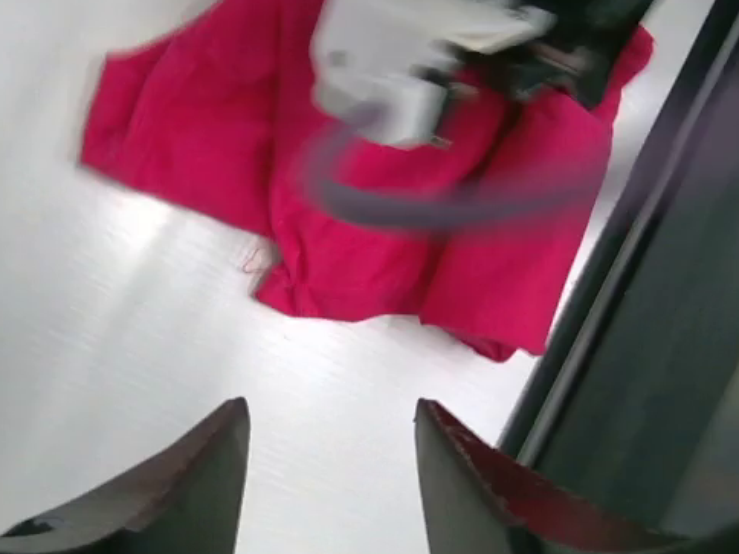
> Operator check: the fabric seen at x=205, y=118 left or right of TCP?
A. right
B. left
B. left
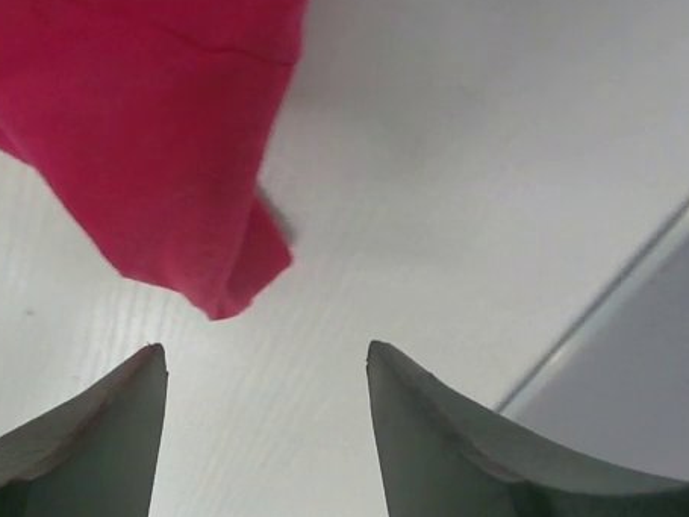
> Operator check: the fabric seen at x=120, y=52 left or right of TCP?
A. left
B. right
A. left
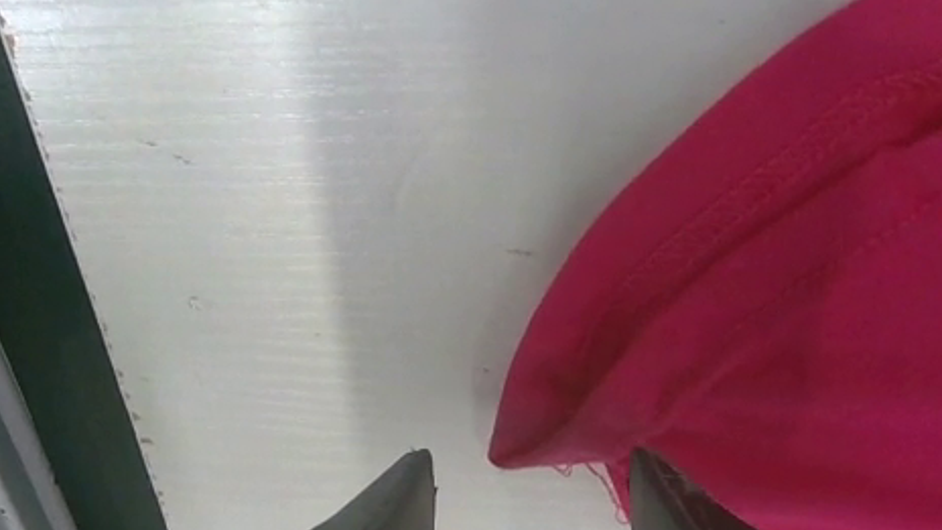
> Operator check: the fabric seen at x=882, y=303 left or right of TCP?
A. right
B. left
A. right
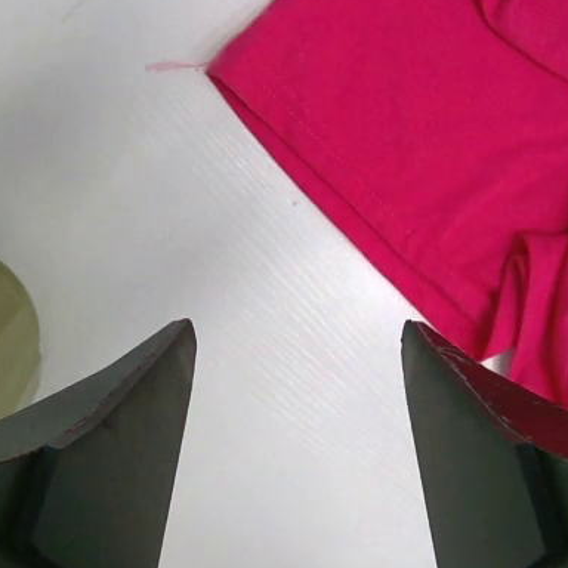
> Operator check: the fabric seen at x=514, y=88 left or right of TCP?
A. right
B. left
A. right
